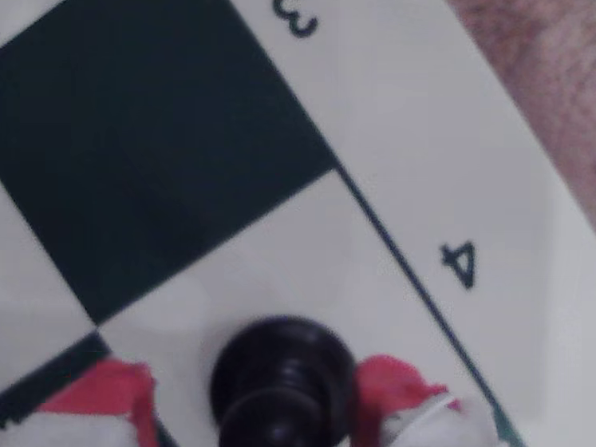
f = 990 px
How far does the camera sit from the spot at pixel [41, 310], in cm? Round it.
about 12 cm
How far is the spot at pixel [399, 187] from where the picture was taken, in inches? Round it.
about 5 in
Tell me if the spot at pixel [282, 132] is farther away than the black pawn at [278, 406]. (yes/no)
yes
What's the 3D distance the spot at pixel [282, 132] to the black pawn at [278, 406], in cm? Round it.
about 4 cm
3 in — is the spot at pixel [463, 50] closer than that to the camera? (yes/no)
no
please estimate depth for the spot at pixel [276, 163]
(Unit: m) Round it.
about 0.12 m
